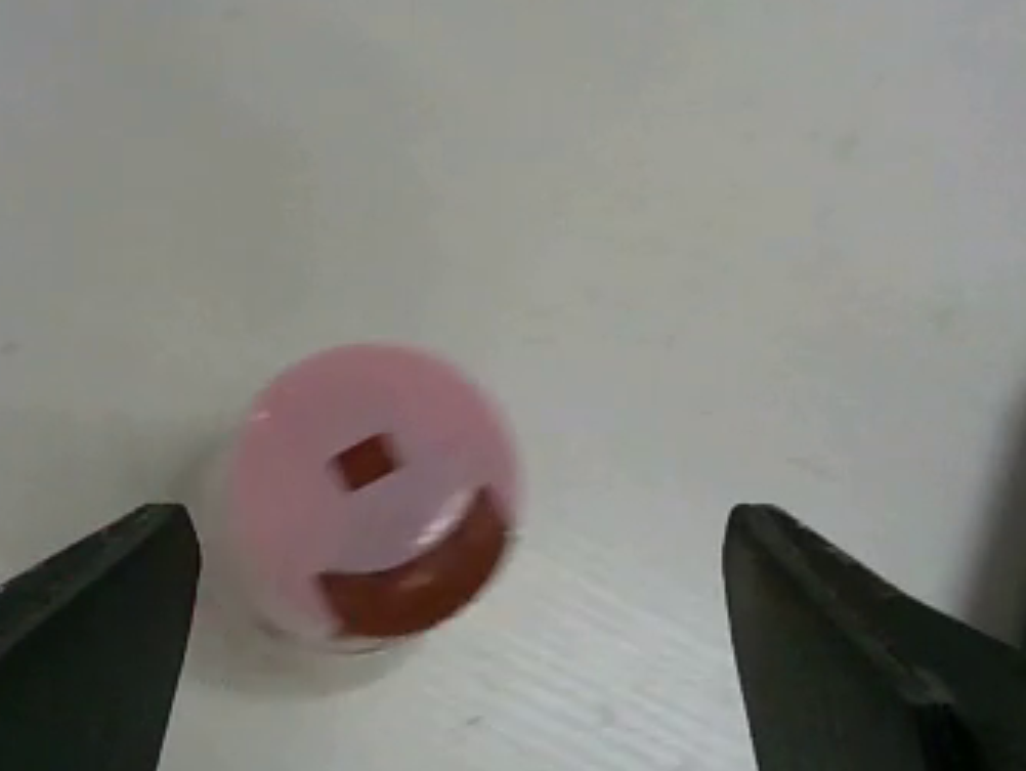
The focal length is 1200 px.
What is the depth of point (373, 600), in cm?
18.3
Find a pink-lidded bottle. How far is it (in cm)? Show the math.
Location: (376, 483)
Edges: (370, 345), (370, 649)
Apparent span = 649 - 345 = 304 px
Physical span ~ 4.8 cm
Depth = focal length * physical span / apparent span = 1200 * 4.8 / 304 = 18.9 cm
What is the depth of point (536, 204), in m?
0.325
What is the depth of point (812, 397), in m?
0.333
